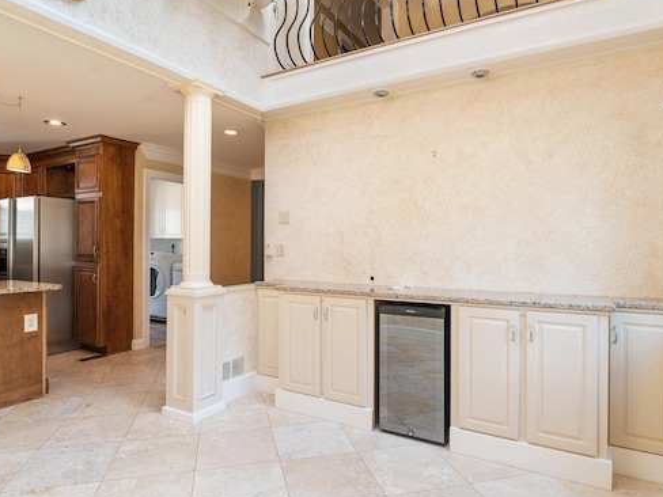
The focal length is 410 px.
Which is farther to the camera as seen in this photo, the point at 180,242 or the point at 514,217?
the point at 180,242

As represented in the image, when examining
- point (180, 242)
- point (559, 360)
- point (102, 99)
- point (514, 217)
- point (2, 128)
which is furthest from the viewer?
point (180, 242)

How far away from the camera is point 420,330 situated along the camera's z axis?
2631mm

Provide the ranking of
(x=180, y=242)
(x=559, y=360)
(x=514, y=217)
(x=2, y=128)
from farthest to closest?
1. (x=180, y=242)
2. (x=2, y=128)
3. (x=514, y=217)
4. (x=559, y=360)

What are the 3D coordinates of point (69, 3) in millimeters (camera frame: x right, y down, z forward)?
(-1419, -1331, 2236)

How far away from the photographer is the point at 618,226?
249 centimetres

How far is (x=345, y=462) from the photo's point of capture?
2.40 meters

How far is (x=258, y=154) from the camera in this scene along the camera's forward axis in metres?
5.41

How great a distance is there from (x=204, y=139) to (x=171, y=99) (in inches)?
24.2

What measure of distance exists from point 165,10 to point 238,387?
2.87 meters

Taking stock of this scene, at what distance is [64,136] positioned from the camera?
15.3 ft

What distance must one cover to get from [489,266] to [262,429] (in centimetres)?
194

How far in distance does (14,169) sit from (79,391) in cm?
202

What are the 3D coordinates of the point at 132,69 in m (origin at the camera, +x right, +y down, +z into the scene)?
(-1.34, -1.21, 2.78)

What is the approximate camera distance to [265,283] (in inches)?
142

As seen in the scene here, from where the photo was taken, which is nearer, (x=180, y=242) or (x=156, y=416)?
(x=156, y=416)

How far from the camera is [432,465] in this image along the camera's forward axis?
7.79 ft

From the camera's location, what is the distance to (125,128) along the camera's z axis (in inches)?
169

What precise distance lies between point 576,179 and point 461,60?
1093 millimetres

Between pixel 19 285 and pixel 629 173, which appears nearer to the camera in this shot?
pixel 629 173

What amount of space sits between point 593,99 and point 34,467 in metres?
3.95

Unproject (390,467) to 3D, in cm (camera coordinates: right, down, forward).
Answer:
(34, 125, 234)

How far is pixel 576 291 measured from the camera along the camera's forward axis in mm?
2594
